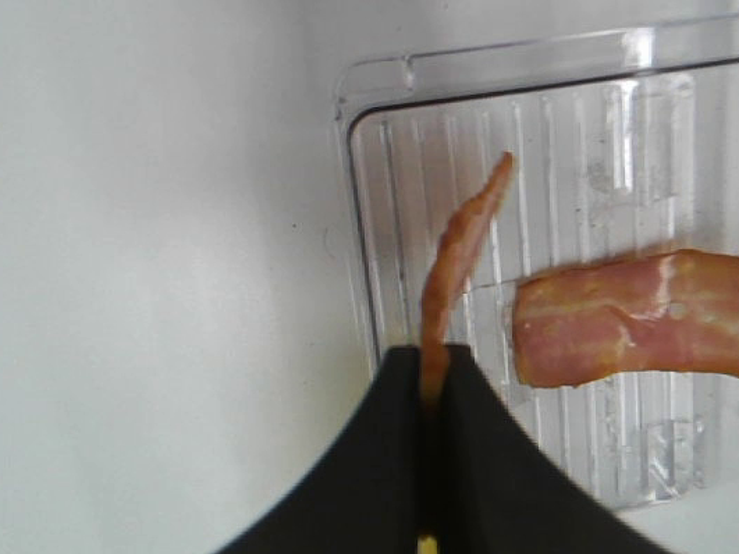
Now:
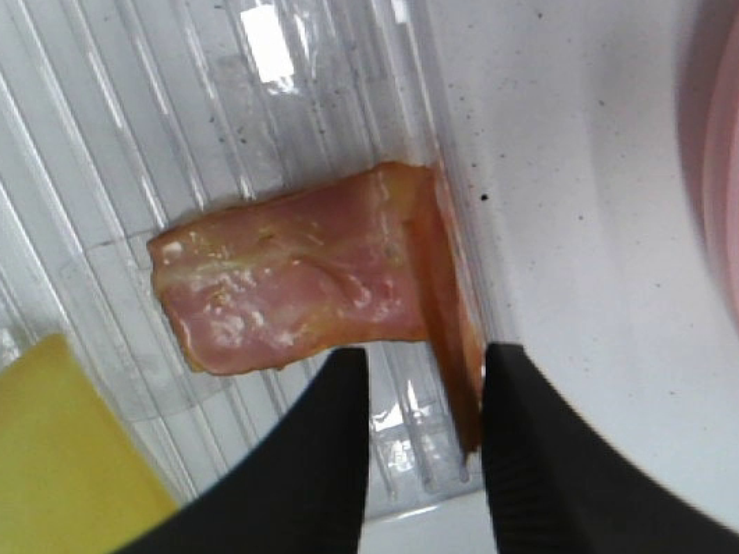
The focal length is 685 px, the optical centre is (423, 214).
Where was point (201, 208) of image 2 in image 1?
[553, 267]
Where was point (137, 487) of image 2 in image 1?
hidden
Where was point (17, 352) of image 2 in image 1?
hidden
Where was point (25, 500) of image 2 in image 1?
hidden
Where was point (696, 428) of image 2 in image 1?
out of view
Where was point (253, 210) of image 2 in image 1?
[592, 273]
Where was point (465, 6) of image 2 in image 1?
out of view
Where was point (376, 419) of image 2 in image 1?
[622, 431]
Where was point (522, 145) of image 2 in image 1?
out of view
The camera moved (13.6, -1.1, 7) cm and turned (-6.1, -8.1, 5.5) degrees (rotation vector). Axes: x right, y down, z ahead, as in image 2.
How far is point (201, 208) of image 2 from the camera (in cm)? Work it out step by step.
Same point in image 1: (553, 267)
Lens distortion: small
Without the rotation = (553, 267) rotated by (6.1, 8.1, -5.5) degrees = (658, 177)
Disparity in x = 658 − 201 = 457 px
Pixels from centre = 658 − 423 = 235 px
Depth = (focal length × move right − pixels from centre × move ahead) ÷ disparity = (685 × 13.6 − 235 × 7) ÷ 457 = (9316 − 1645) ÷ 457 = 7671 ÷ 457 = 16.8 cm
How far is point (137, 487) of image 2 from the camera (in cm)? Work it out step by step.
Same point in image 1: hidden, so can't triangulate
Estimated depth ≈ 18.4 cm
